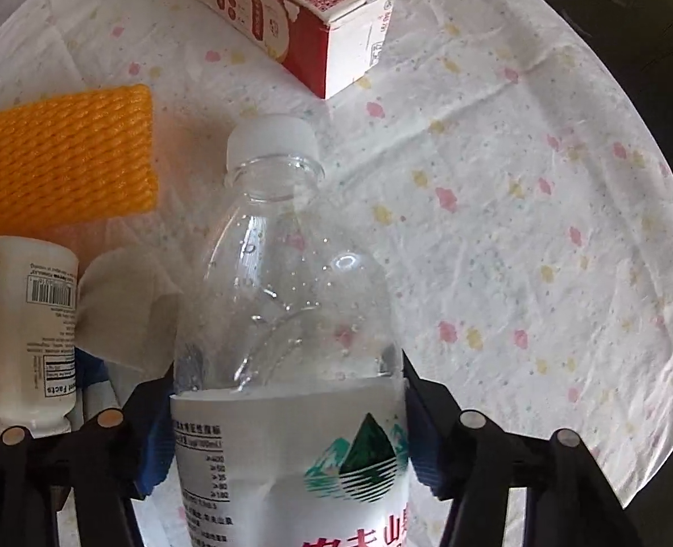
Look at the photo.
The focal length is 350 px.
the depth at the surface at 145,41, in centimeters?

~12.9 cm

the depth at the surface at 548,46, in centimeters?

~12.4 cm

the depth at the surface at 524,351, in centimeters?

~12.9 cm

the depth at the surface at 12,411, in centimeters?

~7.2 cm

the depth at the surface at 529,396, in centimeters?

~12.8 cm

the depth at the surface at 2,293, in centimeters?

~7.6 cm

